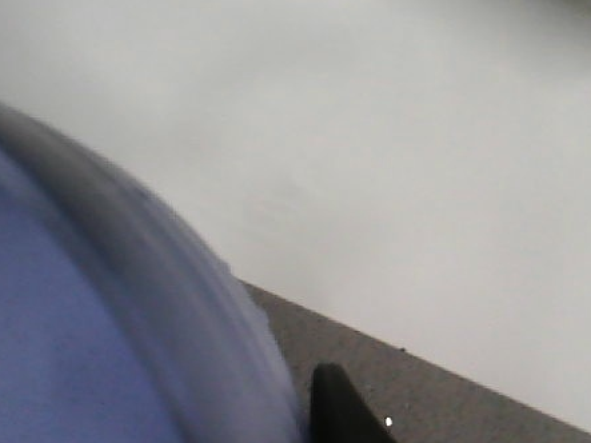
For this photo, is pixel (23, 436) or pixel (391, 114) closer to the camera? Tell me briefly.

Should be pixel (23, 436).

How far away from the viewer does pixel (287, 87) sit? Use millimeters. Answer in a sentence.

I'd say 348 mm.

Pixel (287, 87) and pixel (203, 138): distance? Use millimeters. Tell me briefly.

Around 62 mm.

